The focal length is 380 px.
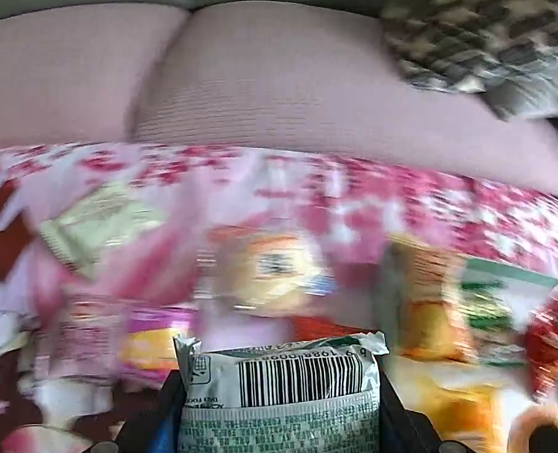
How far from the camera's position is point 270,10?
671 millimetres

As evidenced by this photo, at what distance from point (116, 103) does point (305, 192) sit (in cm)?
28.5

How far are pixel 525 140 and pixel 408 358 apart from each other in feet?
1.49

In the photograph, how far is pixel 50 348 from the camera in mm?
204

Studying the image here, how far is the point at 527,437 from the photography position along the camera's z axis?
0.420 ft

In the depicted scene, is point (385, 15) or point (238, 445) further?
point (385, 15)

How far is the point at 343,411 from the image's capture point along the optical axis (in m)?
0.09

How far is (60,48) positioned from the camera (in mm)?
503

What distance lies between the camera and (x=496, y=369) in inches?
9.46

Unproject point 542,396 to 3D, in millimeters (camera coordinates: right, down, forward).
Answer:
(218, 128, 228)

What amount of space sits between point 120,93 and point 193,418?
0.47 metres

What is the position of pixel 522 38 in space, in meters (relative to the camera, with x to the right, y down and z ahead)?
(0.341, -0.283, 0.409)

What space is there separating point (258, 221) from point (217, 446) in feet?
0.74

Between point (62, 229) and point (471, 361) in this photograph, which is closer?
point (471, 361)

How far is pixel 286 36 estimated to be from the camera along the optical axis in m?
0.56

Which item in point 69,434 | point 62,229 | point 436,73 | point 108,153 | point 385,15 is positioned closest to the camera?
point 69,434

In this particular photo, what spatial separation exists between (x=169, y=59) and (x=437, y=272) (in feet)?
1.63

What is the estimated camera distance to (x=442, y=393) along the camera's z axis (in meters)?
0.20

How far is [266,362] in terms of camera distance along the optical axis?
0.295 ft

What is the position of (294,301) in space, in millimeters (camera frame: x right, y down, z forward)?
(10, 48, 238)

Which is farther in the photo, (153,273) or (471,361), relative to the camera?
(153,273)

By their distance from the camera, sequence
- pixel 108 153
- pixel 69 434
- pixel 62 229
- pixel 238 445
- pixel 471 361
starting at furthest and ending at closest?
pixel 108 153, pixel 62 229, pixel 471 361, pixel 69 434, pixel 238 445

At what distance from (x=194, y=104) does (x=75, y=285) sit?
263mm
